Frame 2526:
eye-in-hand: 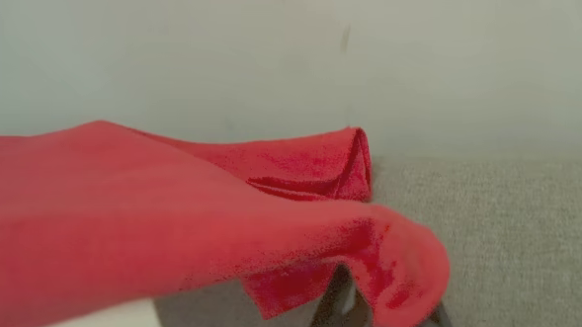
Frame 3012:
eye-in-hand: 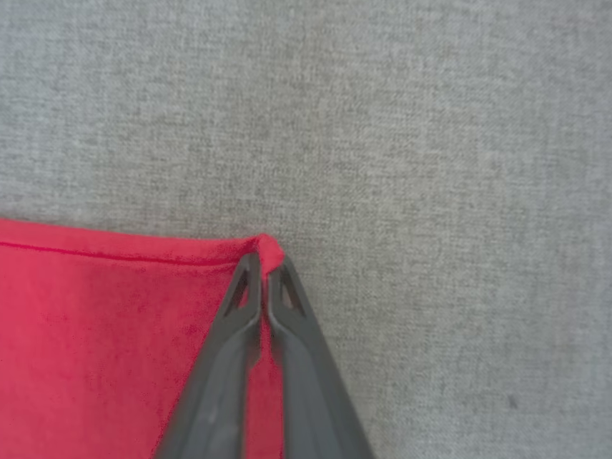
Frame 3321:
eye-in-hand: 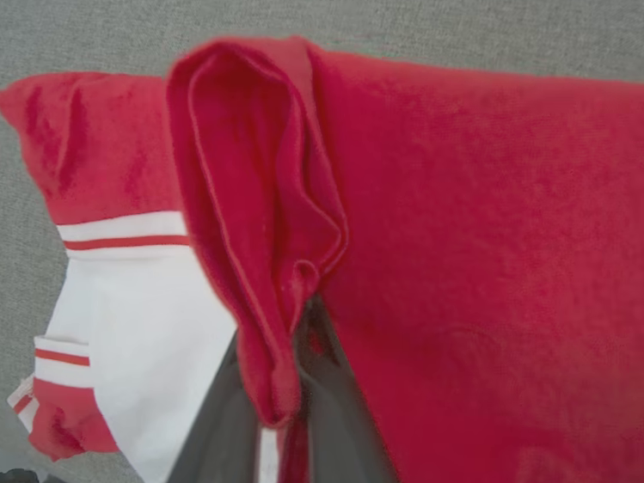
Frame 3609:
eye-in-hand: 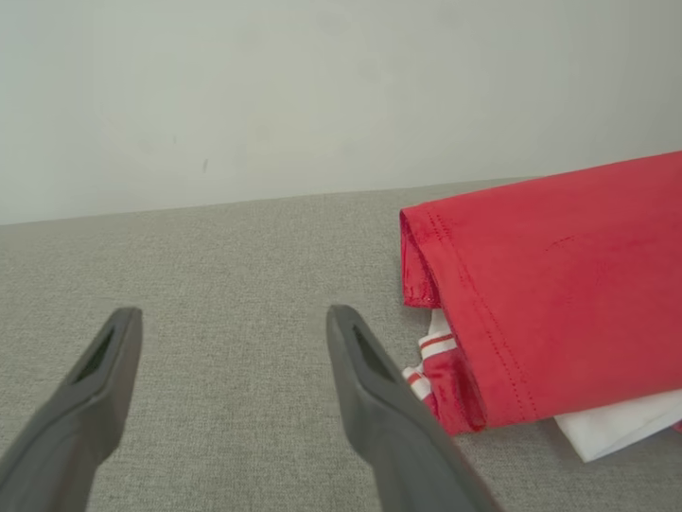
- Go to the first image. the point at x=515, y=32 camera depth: 237 mm
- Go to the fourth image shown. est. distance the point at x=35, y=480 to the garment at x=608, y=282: 228 mm
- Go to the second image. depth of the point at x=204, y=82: 93 mm
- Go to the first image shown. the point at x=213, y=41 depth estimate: 314 mm
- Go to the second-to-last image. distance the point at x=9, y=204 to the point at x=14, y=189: 7 mm
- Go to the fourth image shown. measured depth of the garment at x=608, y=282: 222 mm
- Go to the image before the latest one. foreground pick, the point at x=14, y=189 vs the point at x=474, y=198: the point at x=474, y=198
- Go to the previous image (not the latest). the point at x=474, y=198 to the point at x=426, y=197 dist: 15 mm
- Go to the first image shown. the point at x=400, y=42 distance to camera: 267 mm
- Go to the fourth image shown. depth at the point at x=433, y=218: 285 mm
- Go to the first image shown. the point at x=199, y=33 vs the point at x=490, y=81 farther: the point at x=199, y=33
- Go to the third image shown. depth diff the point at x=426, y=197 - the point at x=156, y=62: -39 mm
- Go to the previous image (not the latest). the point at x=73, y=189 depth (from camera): 141 mm
